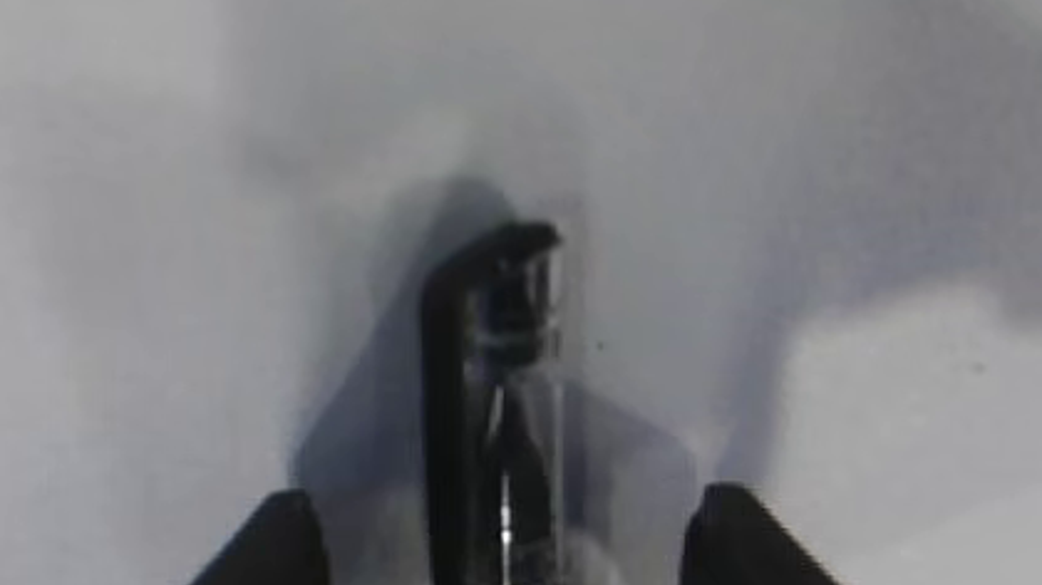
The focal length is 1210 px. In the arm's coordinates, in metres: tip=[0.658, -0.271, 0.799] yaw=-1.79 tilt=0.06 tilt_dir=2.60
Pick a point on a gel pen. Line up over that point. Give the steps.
Gel pen: pixel (509, 544)
Going straight down, the gripper lands at: (496, 524)
Gap right in the image ≈ 0.002 m
Gap up in the image ≈ 0.002 m
Image right, in the arm's axes = (cos(yaw), sin(yaw)) = (cos(-1.79), sin(-1.79)) = (-0.217, -0.976)
Image up, in the arm's axes = (-sin(yaw), cos(yaw)) = (0.976, -0.217)
Move = gap right * image right + gap up * image up = 0.002 * (-0.217, -0.976) + 0.002 * (0.976, -0.217) = (0.002, -0.002) m
Target = tip + move = (0.658, -0.271) + (0.002, -0.002) = (0.660, -0.273) m
Length of the move = sqrt(0.002^2 + (-0.002)^2) = 0.003 m
Lined up already (within 0.02 m)? 0.003 < 0.02, so yes
